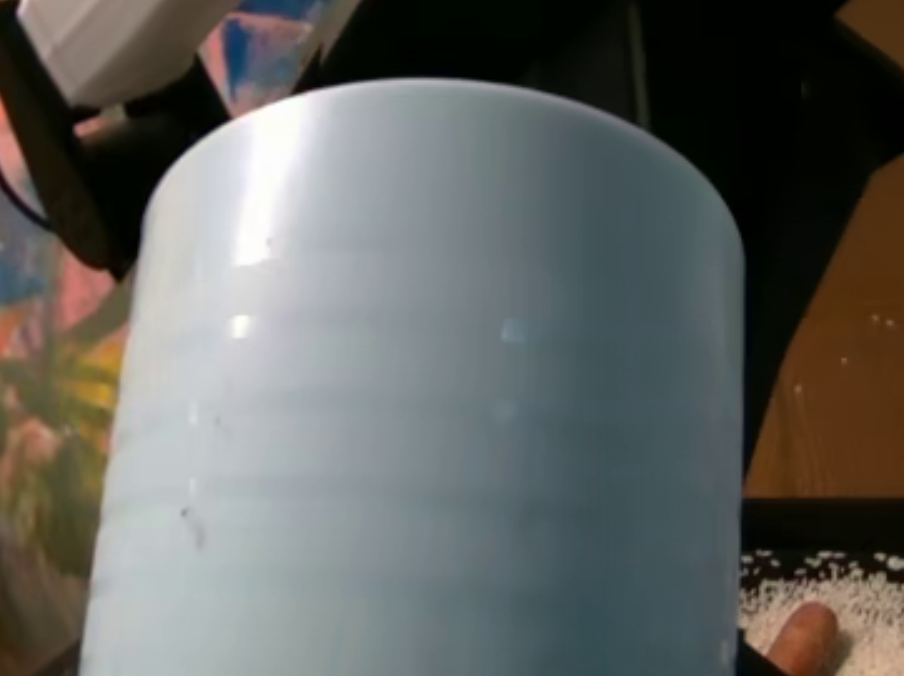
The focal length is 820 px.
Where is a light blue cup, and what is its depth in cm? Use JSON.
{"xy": [411, 629], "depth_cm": 6.2}
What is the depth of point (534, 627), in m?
0.063
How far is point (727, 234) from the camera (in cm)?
8.2
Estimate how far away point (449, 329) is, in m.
0.067
